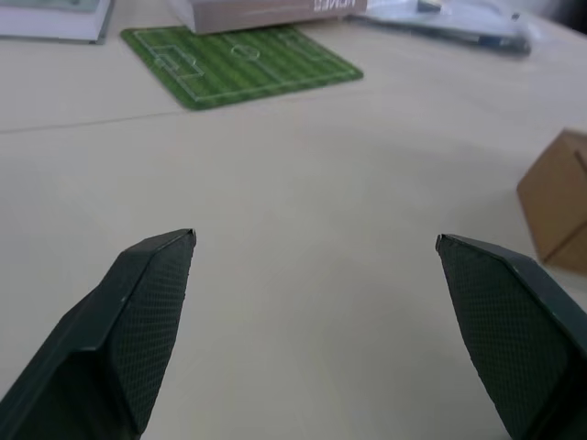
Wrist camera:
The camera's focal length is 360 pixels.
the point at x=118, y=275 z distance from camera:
6.8cm
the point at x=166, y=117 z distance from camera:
31.1cm
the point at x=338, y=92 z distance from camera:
38.7cm
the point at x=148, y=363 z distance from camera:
7.0cm
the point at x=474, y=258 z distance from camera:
8.4cm
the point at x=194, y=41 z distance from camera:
43.1cm
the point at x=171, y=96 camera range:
33.6cm
